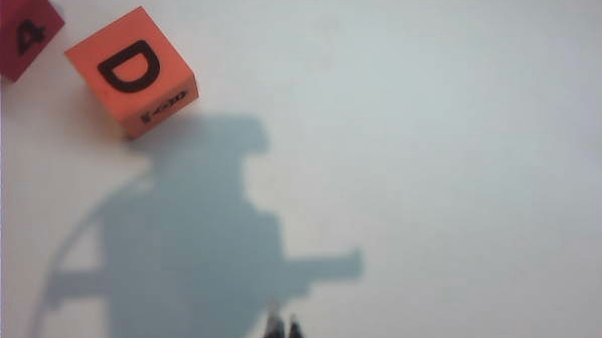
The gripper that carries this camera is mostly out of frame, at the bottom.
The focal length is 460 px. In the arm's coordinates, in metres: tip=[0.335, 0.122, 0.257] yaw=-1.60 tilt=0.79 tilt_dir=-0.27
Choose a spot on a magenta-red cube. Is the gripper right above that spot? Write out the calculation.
Magenta-red cube: at (30, 21)
Where the gripper would land: (241, 277)
Gap right in the picture ≈ -0.134 m
Gap up in the picture ≈ 0.149 m
Picture right, in the arm's axes = (cos(yaw), sin(yaw)) = (cos(-1.60), sin(-1.60)) = (-0.029, -1.000)
Picture up, in the arm's axes = (-sin(yaw), cos(yaw)) = (1.000, -0.029)
Move = gap right × picture right + gap up × picture up = -0.134 × (-0.029, -1.000) + 0.149 × (1.000, -0.029) = (0.153, 0.130) m
Target = tip + move = (0.335, 0.122) + (0.153, 0.130) = (0.488, 0.252) m
Distance to move = √(0.153² + 0.130²) = 0.201 m
Lined up (within 0.02 m)? 0.201 ≥ 0.02, so no
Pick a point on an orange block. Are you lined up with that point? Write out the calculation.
Orange block: at (128, 62)
Where the gripper would land: (241, 277)
Gap right in the picture ≈ -0.074 m
Gap up in the picture ≈ 0.123 m
Picture right, in the arm's axes = (cos(yaw), sin(yaw)) = (cos(-1.60), sin(-1.60)) = (-0.029, -1.000)
Picture up, in the arm's axes = (-sin(yaw), cos(yaw)) = (1.000, -0.029)
Move = gap right × picture right + gap up × picture up = -0.074 × (-0.029, -1.000) + 0.123 × (1.000, -0.029) = (0.125, 0.070) m
Target = tip + move = (0.335, 0.122) + (0.125, 0.070) = (0.460, 0.192) m
Distance to move = √(0.125² + 0.070²) = 0.143 m
Lined up (within 0.02 m)? 0.143 ≥ 0.02, so no
